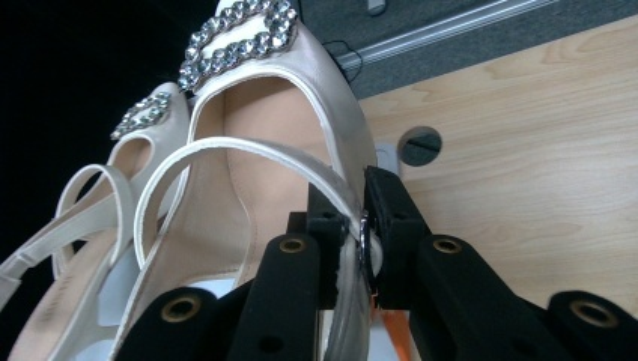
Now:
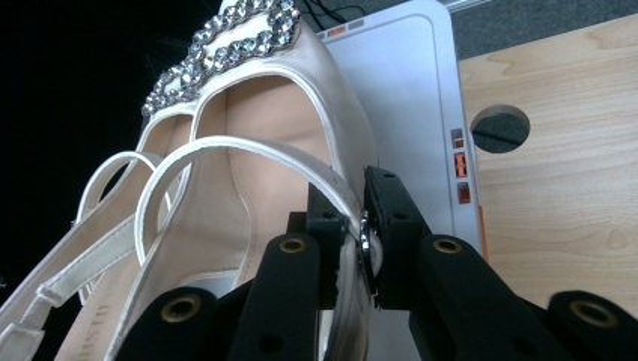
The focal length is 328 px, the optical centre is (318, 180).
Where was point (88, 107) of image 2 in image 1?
[92, 137]
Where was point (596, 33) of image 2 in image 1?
[491, 67]
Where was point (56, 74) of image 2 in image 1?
[65, 108]
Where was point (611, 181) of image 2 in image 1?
[500, 186]
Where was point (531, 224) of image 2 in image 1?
[441, 224]
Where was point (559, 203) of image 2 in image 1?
[461, 206]
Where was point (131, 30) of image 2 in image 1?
[135, 67]
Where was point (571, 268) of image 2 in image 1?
hidden
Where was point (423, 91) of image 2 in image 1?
hidden
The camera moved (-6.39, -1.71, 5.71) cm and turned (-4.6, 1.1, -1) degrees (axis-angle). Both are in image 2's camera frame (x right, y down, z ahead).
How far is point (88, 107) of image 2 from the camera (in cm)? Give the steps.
Same point in image 1: (92, 137)
Lens distortion: small
Corrected for the turn = (92, 137) rotated by (4.6, -1.1, 1) degrees = (80, 105)
Shift in x = 80 - 88 = -8 px, too small to triangulate
Depth by eye ~ 114.7 cm
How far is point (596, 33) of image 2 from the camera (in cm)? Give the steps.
Same point in image 1: (491, 67)
Lens distortion: small
Corrected for the turn = (491, 67) rotated by (4.6, -1.1, 1) degrees = (490, 41)
Shift in x = 490 - 596 = -106 px
Pixels from centre = 490 - 318 = 172 px
Depth = (focal length * move right - pixels from centre * move ahead) / shift = (328 * (-6.39) - 172 * 5.71) / (-106) = (-2095.92 - 982.12) / (-106) = -3078.04 / (-106) = 29.0 cm
